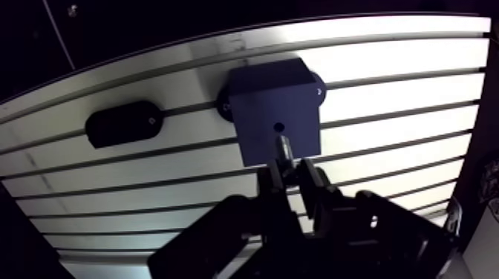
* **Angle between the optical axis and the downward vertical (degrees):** 33 deg
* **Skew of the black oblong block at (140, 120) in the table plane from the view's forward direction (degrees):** 84 deg
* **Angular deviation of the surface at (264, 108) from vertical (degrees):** 89 deg
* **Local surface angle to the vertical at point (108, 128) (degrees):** 69 deg
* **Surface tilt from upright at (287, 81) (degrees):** 2 deg
